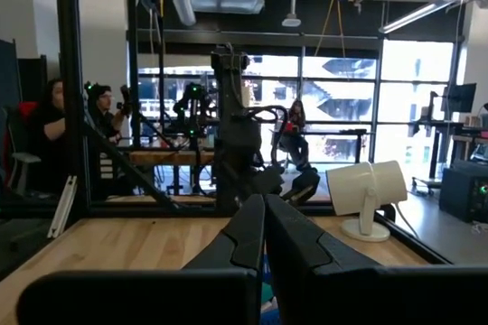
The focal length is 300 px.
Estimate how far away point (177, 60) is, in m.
4.018
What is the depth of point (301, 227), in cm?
7.7
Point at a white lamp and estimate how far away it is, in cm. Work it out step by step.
Location: (366, 185)
Opposite edges: (362, 164), (379, 241)
Size in the image = sqrt((379 - 362)^2 + (241 - 164)^2) = 79 px
Physical size ≈ 16.7 cm
Depth = focal length * physical size / size in the image = 300 * 16.7 / 79 = 63.4 cm
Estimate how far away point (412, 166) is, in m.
3.932
